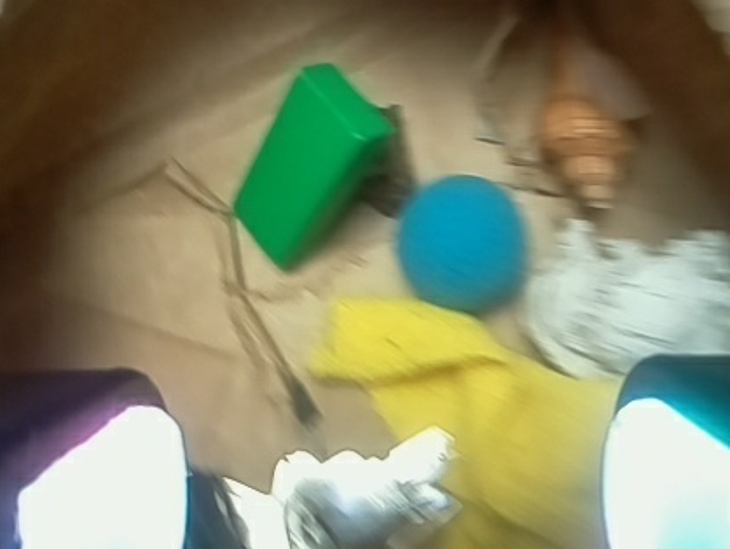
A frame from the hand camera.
> In this image, is the round teal-blue ball narrower than 6cm? Answer yes or no.
Yes.
